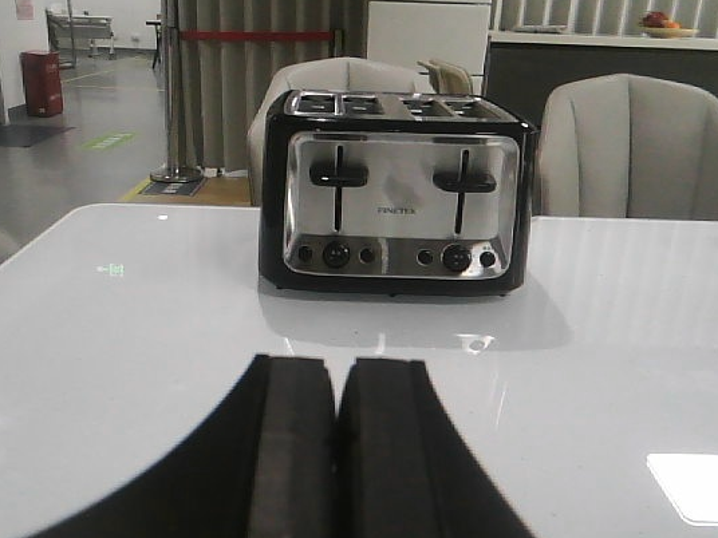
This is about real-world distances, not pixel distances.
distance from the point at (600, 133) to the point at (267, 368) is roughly 1455 mm
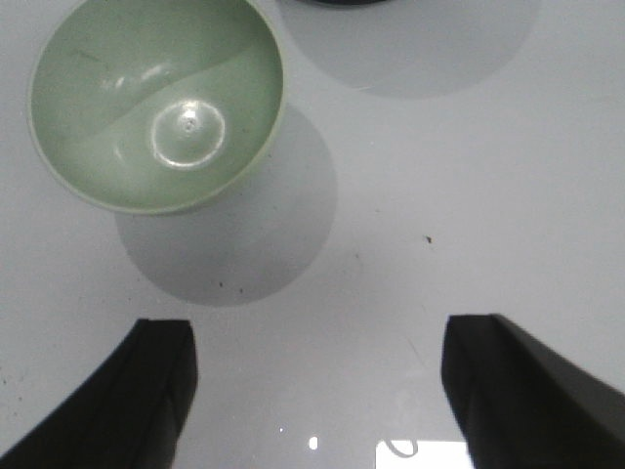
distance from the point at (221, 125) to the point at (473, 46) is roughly 173 mm
